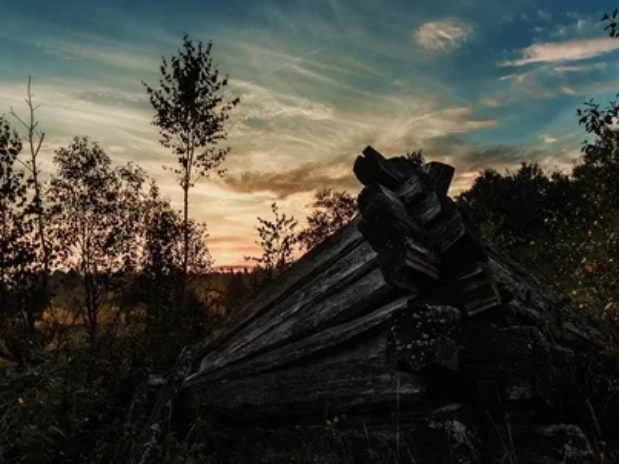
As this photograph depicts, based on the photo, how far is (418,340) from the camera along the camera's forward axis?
10.9ft

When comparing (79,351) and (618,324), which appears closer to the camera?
(618,324)

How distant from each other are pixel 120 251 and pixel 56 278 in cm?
190

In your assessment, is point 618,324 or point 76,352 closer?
point 618,324

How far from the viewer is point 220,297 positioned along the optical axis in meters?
10.1

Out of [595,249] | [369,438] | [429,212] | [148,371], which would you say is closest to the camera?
[369,438]

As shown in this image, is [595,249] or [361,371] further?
[595,249]

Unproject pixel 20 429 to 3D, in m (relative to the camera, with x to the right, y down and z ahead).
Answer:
(-2.17, 1.49, 4.30)

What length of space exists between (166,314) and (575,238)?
26.6 feet

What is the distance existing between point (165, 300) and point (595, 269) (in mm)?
7174

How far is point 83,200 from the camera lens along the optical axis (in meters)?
12.0

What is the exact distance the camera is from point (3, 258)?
8986 mm

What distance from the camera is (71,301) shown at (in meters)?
11.2

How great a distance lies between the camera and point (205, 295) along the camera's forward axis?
31.9 feet

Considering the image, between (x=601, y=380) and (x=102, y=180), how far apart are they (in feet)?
34.7

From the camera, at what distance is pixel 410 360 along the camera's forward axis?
330 cm

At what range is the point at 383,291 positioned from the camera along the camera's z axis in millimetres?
3981

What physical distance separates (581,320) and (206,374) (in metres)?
3.41

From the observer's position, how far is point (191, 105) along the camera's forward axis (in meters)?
12.7

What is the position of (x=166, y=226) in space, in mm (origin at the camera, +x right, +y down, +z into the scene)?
(-3035, -107, 12256)

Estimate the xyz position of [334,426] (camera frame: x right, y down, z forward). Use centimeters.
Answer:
(15, 116, 341)

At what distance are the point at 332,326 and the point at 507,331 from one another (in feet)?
4.10

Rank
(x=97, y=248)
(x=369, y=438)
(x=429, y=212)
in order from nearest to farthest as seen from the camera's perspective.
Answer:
(x=369, y=438)
(x=429, y=212)
(x=97, y=248)
